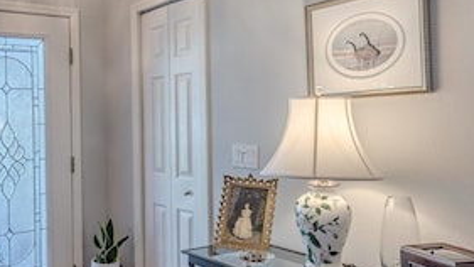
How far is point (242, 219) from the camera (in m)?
2.230
